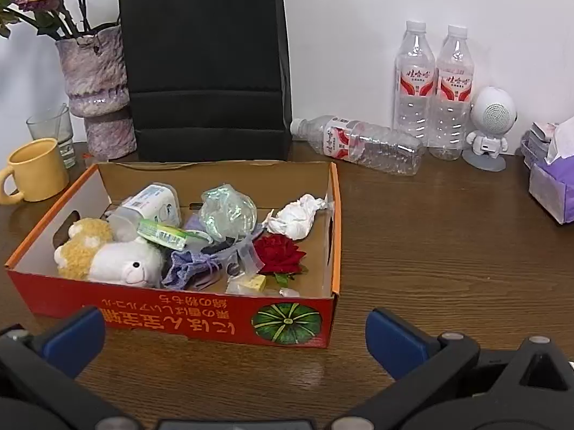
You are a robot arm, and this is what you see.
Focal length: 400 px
Can you tell me if the red rose is too wide for a gripper that opens to 3cm? Answer yes or no.
yes
Express, in the camera's frame, the shift needed to bring the red cardboard box seen at (182,320) to the location of the red rose seen at (279,250): left/right, up/down, forward/back.
right: 9.3cm, up: 5.8cm, forward: 6.7cm
Going by the image alone, is the red cardboard box seen at (182,320) on the right or the left of the crumpled tissue?
left
